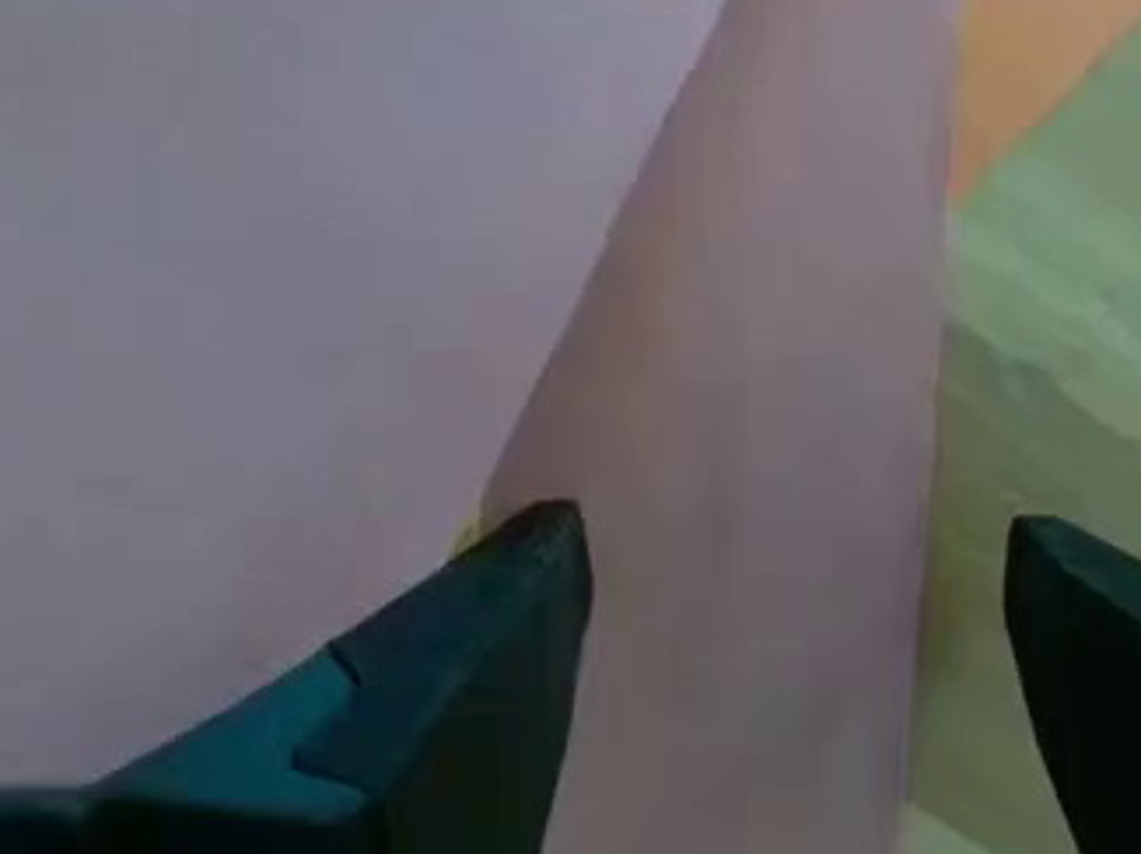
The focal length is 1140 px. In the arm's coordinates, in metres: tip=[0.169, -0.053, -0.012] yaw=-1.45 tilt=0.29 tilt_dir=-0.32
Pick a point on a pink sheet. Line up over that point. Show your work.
Pink sheet: at (99, 152)
Going straight down, the gripper lands at: (795, 551)
Offset right in the picture ≈ -0.064 m
Offset up in the picture ≈ 0.038 m
Picture right, in the arm's axes = (cos(yaw), sin(yaw)) = (cos(-1.45), sin(-1.45)) = (0.121, -0.993)
Picture up, in the arm's axes = (-sin(yaw), cos(yaw)) = (0.993, 0.121)
Move = offset right × picture right + offset up × picture up = -0.064 × (0.121, -0.993) + 0.038 × (0.993, 0.121) = (0.030, 0.068) m
New position = tip + move = (0.169, -0.053) + (0.030, 0.068) = (0.199, 0.015) m
Distance to move = √(0.030² + 0.068²) = 0.074 m
Lined up before moving (within 0.02 m)? 0.074 ≥ 0.02, so no
